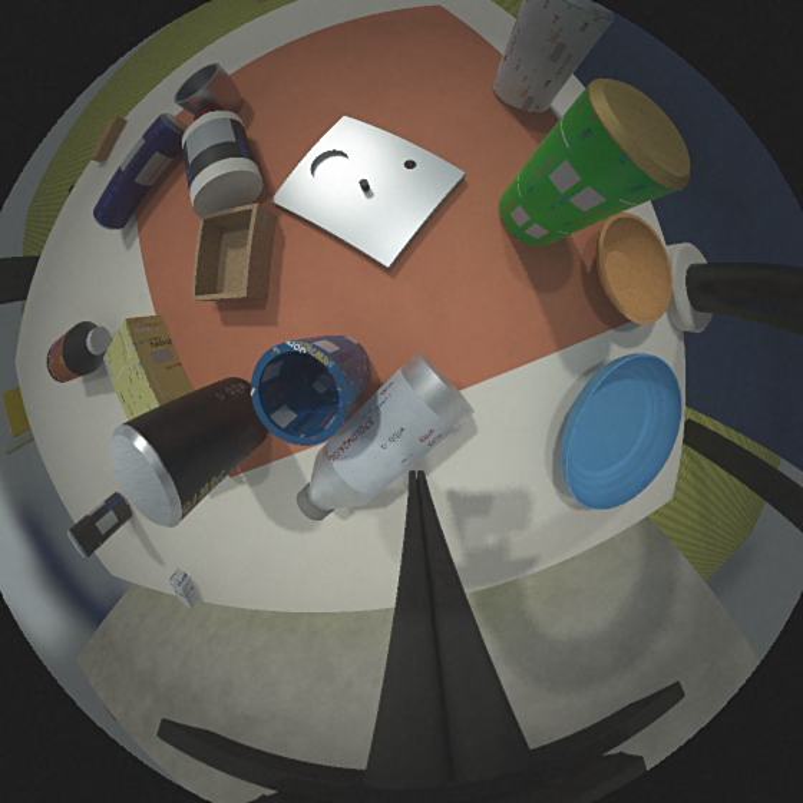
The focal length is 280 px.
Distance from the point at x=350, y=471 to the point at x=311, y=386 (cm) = 6.6
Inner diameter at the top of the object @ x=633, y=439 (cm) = 13.5
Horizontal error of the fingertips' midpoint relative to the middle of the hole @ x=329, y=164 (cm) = 19.9
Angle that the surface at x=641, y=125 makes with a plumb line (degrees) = 90
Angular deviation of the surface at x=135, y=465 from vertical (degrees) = 90
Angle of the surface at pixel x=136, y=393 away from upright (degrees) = 90
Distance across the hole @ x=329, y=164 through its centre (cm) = 3.0
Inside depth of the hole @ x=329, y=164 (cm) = 0.6
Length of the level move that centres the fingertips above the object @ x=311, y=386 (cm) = 6.5
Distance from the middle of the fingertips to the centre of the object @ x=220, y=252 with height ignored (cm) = 18.5
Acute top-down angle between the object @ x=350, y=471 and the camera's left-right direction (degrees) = 45
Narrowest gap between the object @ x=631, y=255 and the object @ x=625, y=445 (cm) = 2.2
